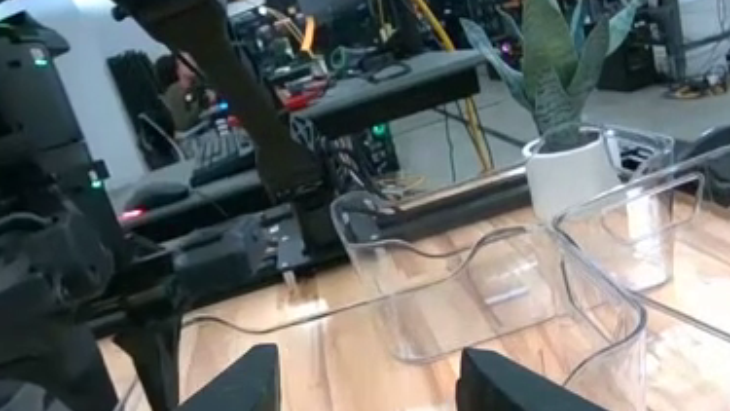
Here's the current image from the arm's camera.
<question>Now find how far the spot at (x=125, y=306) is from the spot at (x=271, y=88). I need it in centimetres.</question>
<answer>38.7 cm</answer>
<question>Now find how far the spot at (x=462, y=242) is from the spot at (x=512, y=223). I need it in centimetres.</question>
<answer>6.3 cm</answer>
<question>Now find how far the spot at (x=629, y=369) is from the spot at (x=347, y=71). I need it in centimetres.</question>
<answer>93.7 cm</answer>
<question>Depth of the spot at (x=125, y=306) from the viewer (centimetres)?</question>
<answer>28.7 cm</answer>
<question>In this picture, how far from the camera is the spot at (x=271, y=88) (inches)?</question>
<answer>25.1 in</answer>
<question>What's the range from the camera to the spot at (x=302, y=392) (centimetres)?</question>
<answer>48.5 cm</answer>
